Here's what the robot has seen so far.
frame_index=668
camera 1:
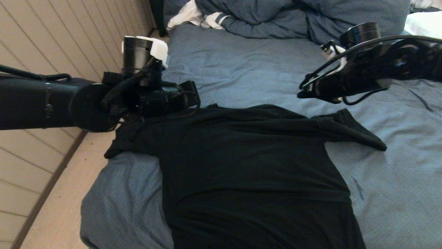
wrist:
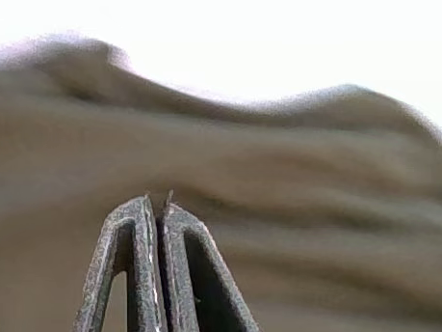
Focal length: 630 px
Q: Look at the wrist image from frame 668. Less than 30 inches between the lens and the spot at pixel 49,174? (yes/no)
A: yes
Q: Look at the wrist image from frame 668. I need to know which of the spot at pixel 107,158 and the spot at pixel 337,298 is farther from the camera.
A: spot at pixel 337,298
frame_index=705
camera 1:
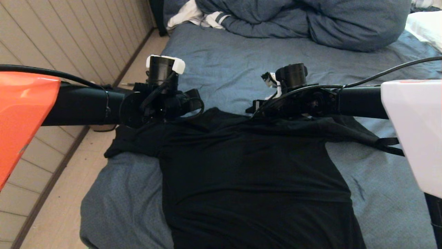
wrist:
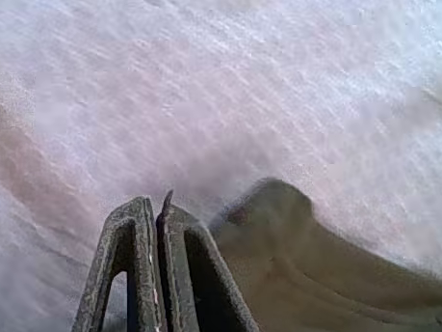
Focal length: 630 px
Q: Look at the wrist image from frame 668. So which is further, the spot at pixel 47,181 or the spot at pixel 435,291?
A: spot at pixel 435,291
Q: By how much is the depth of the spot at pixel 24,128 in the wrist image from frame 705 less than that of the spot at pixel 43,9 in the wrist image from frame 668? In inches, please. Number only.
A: 3.2
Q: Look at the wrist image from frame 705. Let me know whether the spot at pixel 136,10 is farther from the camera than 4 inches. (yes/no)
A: yes
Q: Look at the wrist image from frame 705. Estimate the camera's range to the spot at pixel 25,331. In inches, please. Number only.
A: 6.2
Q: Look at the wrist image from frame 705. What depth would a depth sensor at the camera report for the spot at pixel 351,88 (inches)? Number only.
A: 9.2
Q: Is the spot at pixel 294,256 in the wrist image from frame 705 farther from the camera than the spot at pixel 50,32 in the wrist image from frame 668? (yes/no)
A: no
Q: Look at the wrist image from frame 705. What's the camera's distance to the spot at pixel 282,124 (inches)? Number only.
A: 8.4
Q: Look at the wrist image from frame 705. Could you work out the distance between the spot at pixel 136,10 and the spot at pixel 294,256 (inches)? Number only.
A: 3.4
